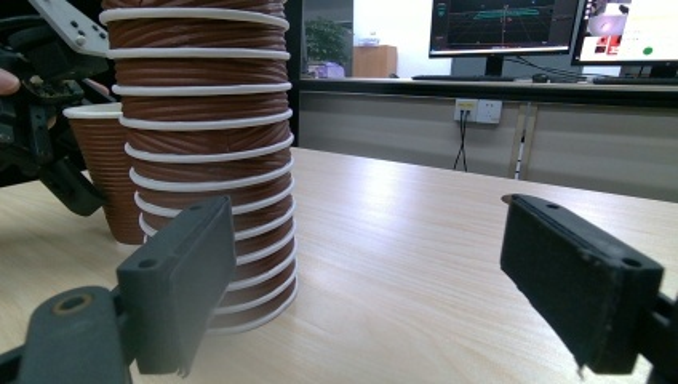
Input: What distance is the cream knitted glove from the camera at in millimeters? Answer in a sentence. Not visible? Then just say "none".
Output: none
